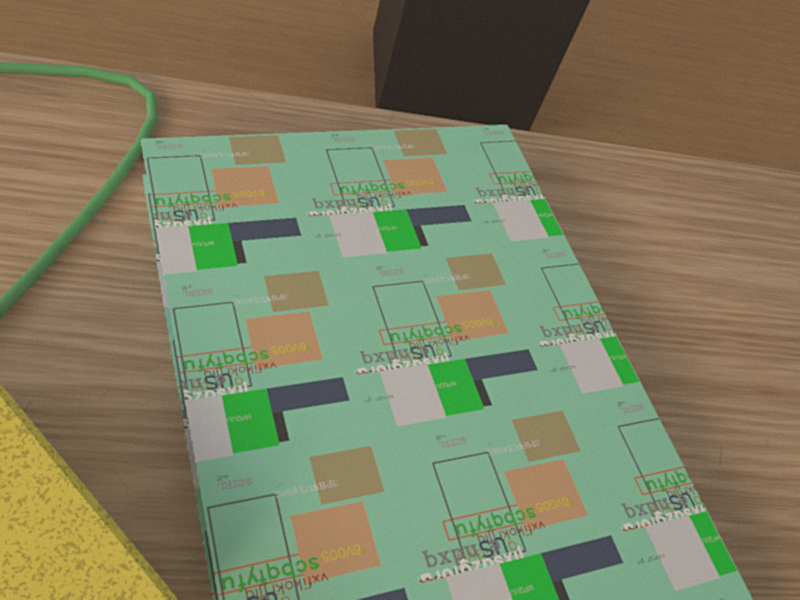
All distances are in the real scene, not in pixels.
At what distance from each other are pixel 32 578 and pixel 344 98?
60.53 inches

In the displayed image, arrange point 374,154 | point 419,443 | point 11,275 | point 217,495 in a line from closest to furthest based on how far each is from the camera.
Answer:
point 217,495 → point 419,443 → point 11,275 → point 374,154

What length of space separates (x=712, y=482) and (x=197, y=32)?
63.08 inches

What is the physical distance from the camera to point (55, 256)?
239 millimetres

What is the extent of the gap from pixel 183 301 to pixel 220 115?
0.10 meters

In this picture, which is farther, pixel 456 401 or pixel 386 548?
pixel 456 401

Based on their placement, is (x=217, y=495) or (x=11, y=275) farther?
(x=11, y=275)

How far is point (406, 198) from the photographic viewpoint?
266 mm

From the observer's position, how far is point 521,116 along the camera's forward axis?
5.308 ft

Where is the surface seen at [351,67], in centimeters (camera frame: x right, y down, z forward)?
(-10.3, -49.2, 168.3)

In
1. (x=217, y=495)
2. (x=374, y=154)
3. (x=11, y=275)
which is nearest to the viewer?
(x=217, y=495)

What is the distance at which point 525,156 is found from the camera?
319mm

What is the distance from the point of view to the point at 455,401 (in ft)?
0.73

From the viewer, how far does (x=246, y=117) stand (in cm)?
29.7

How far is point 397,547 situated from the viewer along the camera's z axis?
0.20 m

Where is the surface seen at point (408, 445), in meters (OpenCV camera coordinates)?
(0.002, 0.039, 0.212)

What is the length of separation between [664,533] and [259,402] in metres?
0.11

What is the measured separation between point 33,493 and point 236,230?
10.2cm

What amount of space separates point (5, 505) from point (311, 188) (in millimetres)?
135

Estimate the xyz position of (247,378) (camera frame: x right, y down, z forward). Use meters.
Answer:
(-0.041, 0.021, 0.213)

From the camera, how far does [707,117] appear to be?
1871 mm

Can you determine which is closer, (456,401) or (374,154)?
(456,401)

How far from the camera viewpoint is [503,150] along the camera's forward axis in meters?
0.29
